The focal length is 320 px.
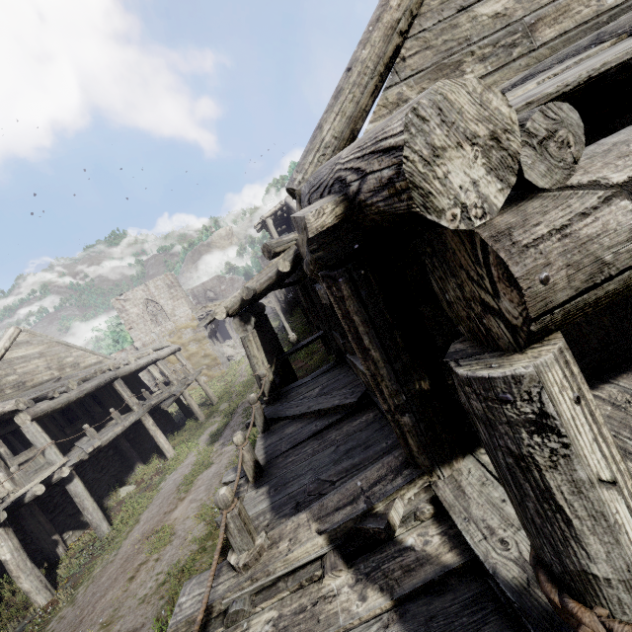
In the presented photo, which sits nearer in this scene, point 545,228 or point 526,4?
point 545,228

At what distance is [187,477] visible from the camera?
11438 mm

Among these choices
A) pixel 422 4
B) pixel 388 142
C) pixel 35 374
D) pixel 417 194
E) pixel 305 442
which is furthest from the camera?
pixel 35 374

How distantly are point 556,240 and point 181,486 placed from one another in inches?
503

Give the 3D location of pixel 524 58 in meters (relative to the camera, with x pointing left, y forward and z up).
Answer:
(-2.31, 3.50, 2.85)

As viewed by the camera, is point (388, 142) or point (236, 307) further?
point (236, 307)

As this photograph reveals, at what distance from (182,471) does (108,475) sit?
4.88 meters

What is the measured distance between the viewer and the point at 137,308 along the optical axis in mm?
30281

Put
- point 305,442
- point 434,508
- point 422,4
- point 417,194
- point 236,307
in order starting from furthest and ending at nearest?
point 236,307 → point 305,442 → point 422,4 → point 434,508 → point 417,194

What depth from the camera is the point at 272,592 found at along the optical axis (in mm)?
3004

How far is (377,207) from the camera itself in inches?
51.4

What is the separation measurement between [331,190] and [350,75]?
226 centimetres

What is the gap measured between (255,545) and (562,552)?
3032mm

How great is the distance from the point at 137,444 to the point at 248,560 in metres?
17.1

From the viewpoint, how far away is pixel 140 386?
19766 mm

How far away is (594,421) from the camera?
107 centimetres

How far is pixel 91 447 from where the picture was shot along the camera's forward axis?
37.1 feet

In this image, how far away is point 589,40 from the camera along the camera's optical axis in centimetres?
235

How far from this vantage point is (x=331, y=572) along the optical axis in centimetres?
279

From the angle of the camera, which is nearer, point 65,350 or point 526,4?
point 526,4

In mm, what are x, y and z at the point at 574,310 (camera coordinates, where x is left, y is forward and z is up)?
(-873, 1068, 18)

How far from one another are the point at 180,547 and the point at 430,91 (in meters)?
9.68

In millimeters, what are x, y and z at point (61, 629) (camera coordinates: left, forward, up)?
(5451, 6773, -6721)
